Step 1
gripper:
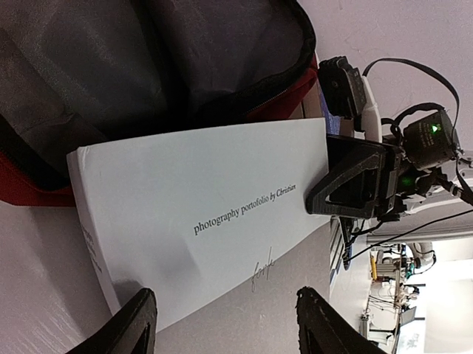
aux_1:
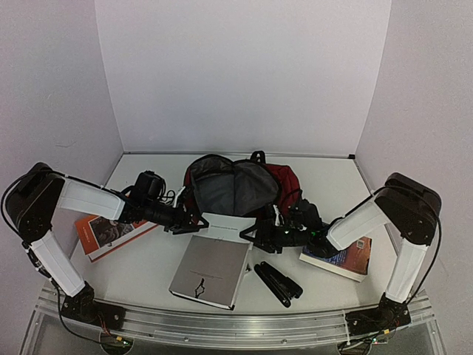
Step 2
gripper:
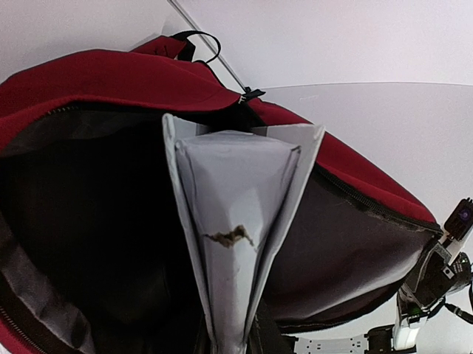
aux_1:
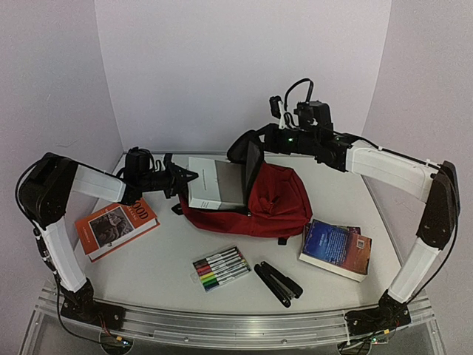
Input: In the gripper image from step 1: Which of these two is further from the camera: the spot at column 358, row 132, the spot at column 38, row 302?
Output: the spot at column 358, row 132
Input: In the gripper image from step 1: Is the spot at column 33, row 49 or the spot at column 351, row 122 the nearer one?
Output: the spot at column 33, row 49
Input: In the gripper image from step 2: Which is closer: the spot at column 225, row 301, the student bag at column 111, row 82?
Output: the spot at column 225, row 301
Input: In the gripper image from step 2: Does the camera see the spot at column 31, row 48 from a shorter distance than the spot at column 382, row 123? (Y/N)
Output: Y
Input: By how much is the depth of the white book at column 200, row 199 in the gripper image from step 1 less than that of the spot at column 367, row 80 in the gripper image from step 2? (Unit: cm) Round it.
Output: 58 cm
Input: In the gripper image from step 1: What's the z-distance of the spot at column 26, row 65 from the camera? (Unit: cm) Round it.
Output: 9 cm
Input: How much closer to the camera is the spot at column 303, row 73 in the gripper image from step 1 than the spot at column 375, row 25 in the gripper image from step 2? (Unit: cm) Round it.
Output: 23 cm
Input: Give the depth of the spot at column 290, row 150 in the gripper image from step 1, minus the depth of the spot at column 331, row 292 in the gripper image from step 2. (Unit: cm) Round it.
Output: -5 cm
